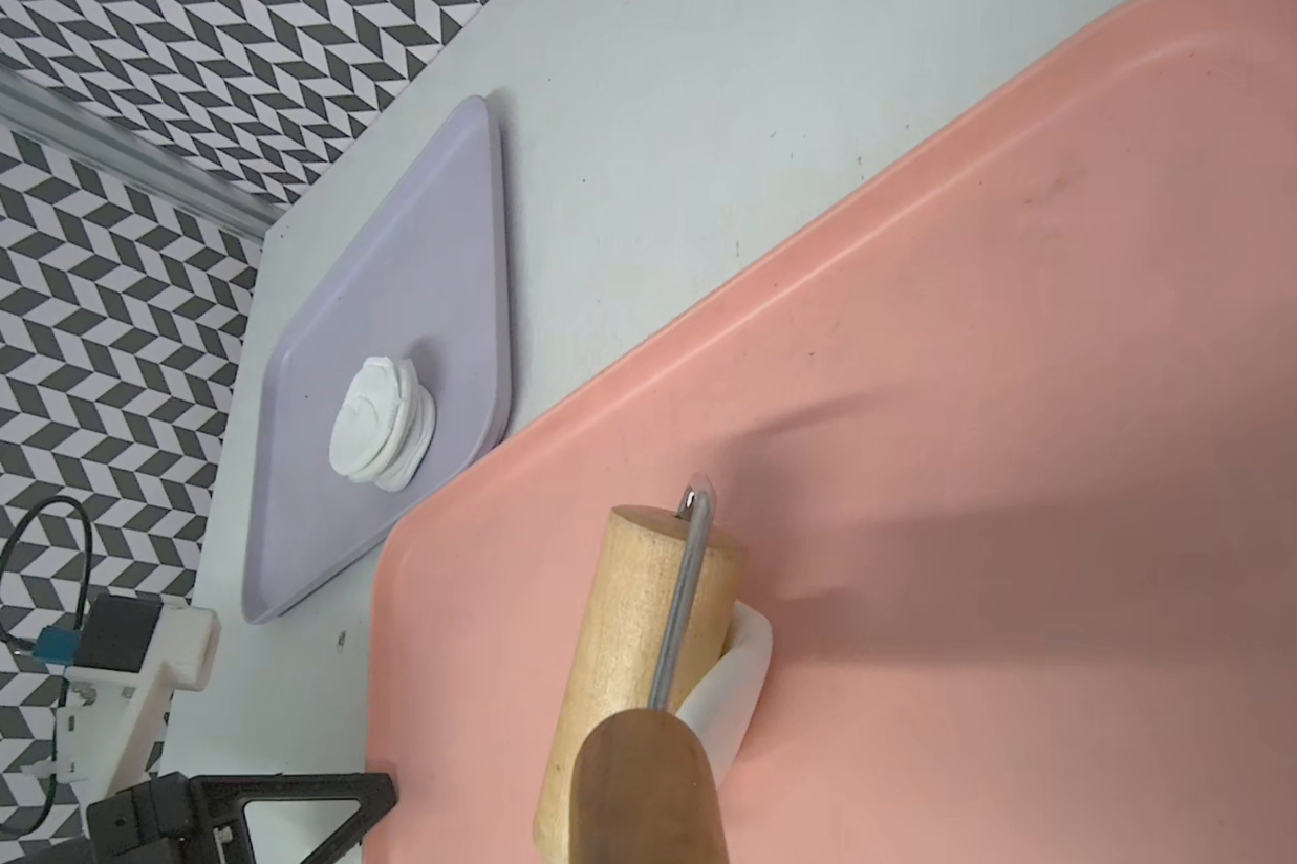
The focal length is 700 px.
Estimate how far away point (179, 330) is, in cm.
69.6
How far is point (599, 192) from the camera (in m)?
0.316
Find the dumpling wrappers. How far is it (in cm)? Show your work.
Pixel: (380, 423)
Edges: (369, 483), (403, 360)
Apparent size = sqrt((403 - 369)^2 + (483 - 360)^2) = 128 px
Real size ≈ 6.4 cm
Depth = focal length * real size / apparent size = 700 * 6.4 / 128 = 35.0 cm
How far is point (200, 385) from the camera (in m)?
0.710
